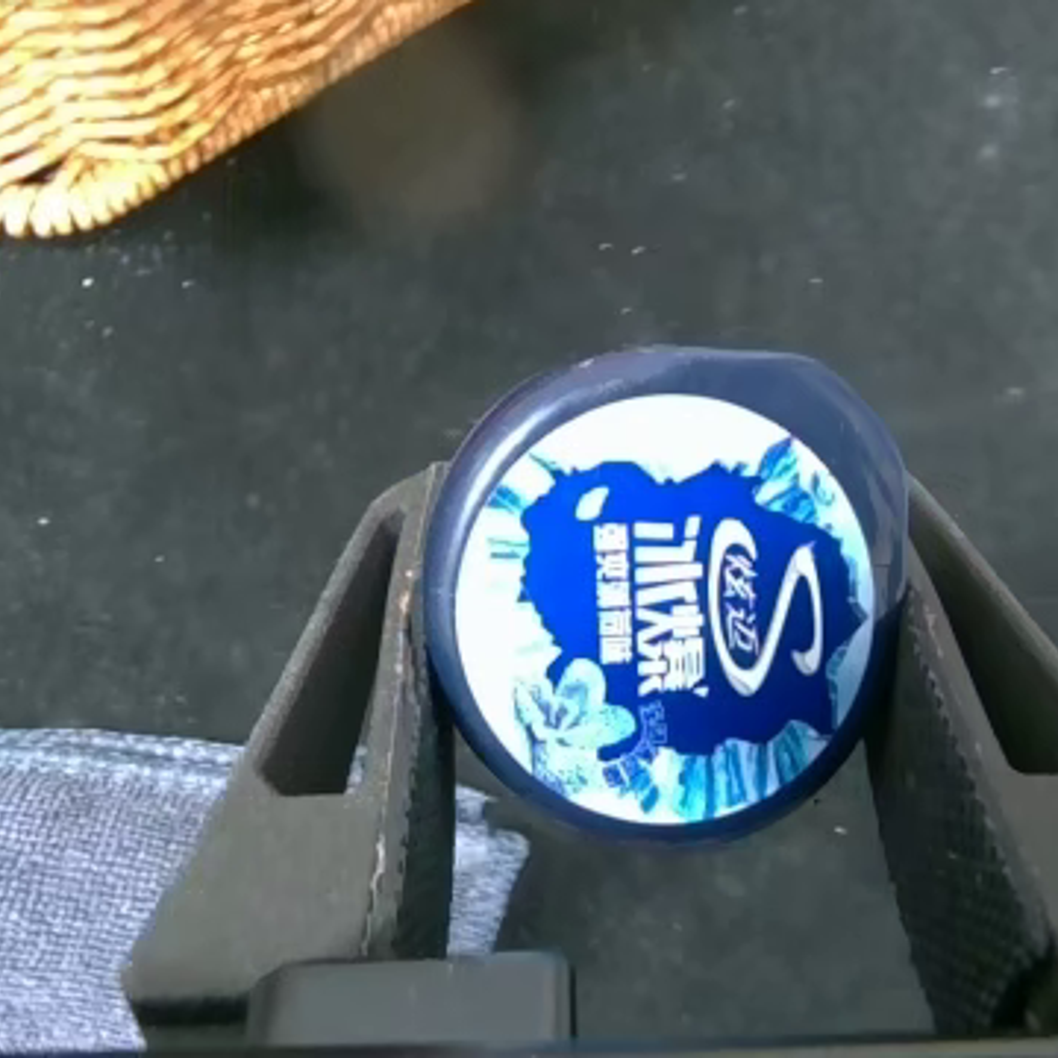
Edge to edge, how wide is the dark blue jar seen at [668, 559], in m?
0.045 meters.
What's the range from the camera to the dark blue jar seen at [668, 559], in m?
0.088 meters.
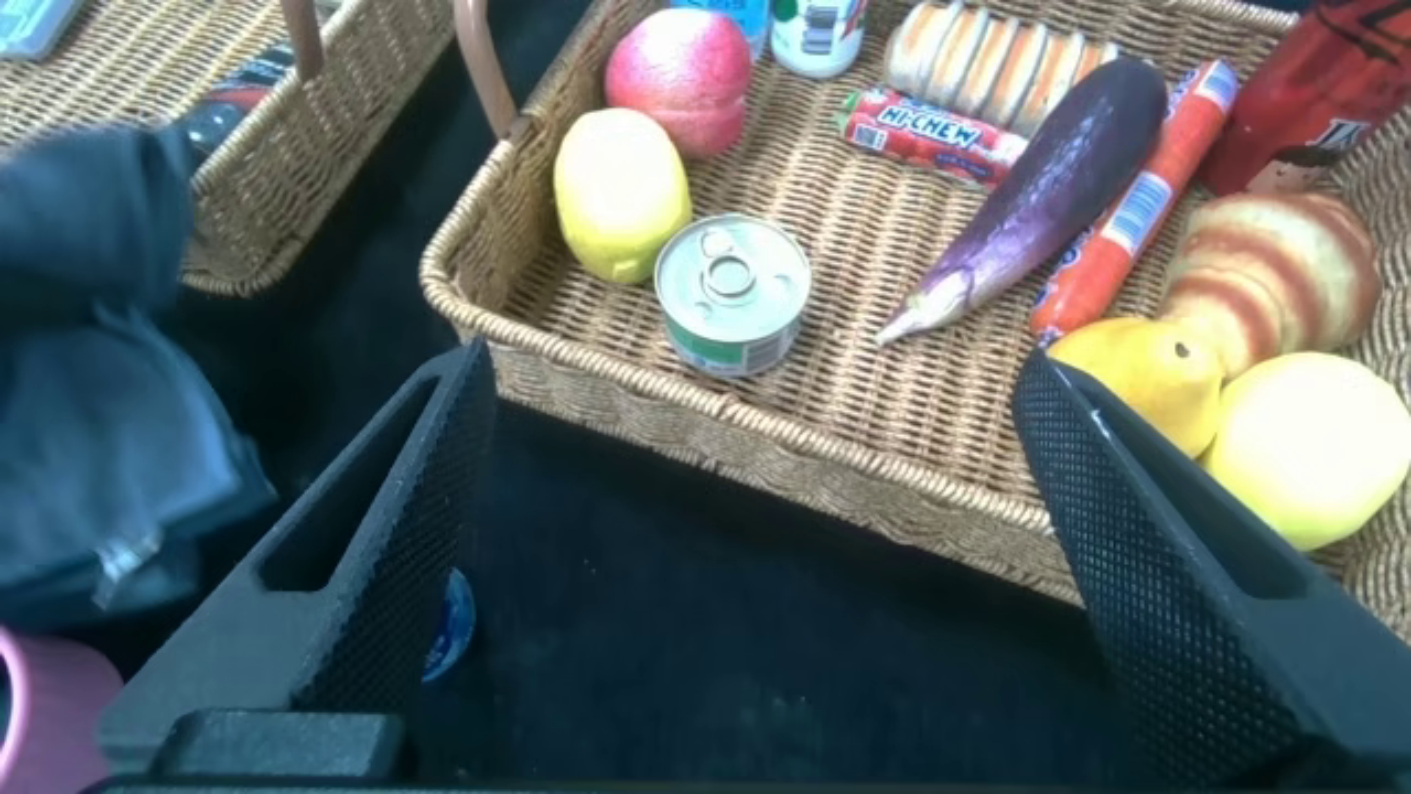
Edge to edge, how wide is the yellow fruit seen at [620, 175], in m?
0.058 meters.
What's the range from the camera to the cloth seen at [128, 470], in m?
0.238 meters.
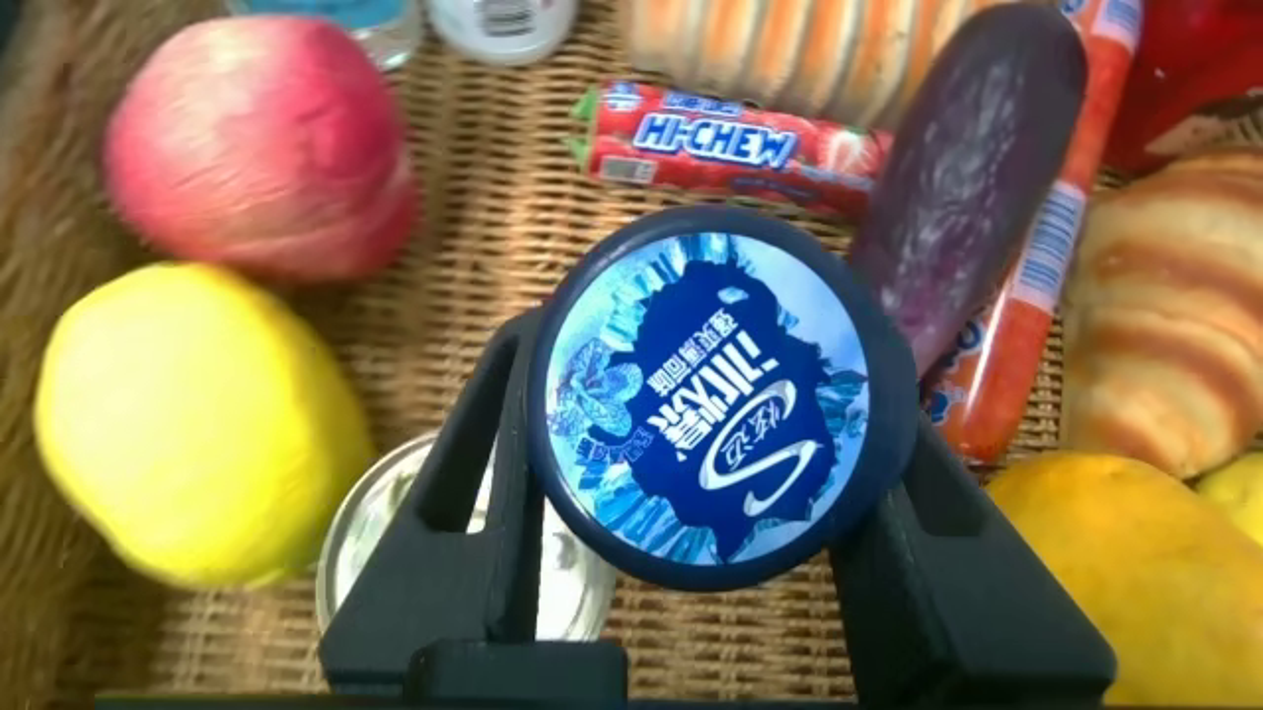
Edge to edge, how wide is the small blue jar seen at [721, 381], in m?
0.054 meters.
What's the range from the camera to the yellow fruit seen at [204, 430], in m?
0.135 meters.
